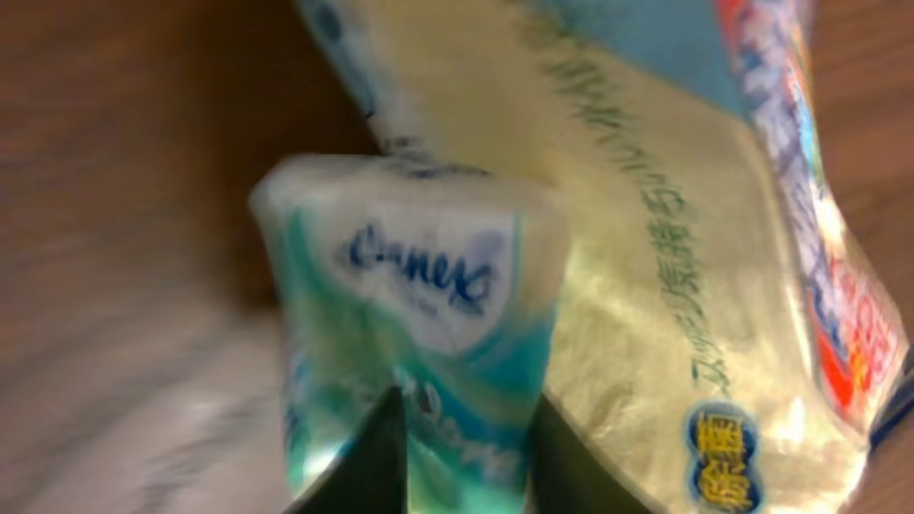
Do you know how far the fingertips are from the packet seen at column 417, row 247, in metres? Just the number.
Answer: 0.038
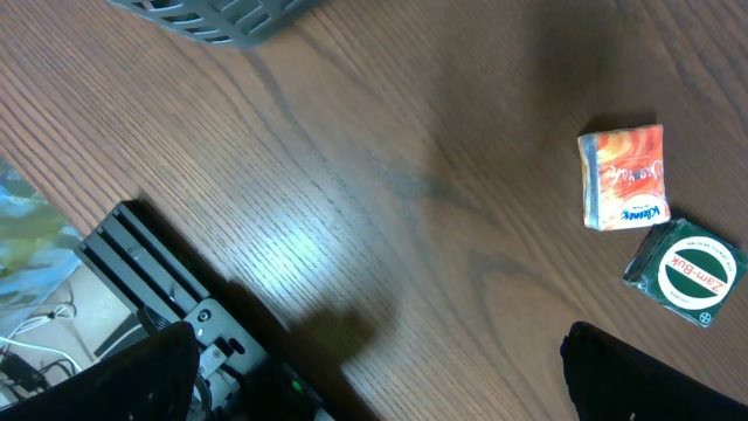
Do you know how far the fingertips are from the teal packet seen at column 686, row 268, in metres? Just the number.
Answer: 0.299
